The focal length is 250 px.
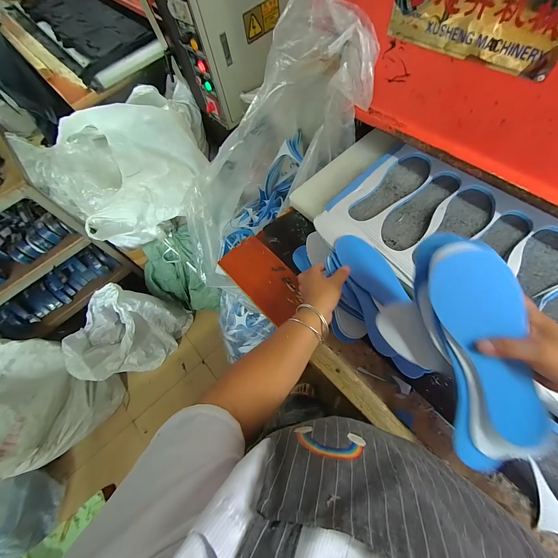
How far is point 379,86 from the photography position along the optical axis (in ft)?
1.848

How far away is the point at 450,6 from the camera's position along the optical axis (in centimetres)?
39.4

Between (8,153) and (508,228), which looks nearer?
(508,228)

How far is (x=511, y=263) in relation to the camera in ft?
1.574

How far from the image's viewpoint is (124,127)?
1.027 m

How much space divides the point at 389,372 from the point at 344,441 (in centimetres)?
27.0

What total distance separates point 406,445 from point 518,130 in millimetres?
545

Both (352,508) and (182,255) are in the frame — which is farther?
(182,255)

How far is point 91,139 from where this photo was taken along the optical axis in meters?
1.026

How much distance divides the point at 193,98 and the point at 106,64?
1.157 ft

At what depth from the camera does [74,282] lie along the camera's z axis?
1.305m

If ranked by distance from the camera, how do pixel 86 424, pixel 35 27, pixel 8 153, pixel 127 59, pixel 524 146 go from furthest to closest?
pixel 35 27
pixel 86 424
pixel 127 59
pixel 8 153
pixel 524 146

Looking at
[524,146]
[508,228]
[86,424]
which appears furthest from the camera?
[86,424]

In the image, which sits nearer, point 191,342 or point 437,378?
point 437,378

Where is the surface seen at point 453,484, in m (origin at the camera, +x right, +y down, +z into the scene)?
(0.152, 0.179, 0.221)

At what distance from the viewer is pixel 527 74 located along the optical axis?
383 mm

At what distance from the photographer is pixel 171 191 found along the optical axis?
1023 millimetres

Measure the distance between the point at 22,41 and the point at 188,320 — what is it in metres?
1.663

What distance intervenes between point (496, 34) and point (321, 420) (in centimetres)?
59.7

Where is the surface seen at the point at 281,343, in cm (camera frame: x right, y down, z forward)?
(0.4, 9.4, 36.8)

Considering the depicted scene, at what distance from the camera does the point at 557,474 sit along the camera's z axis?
0.392 m

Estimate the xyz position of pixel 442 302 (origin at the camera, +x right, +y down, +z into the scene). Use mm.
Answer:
(202, 29, 313)

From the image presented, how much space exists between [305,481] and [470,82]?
63.3 cm
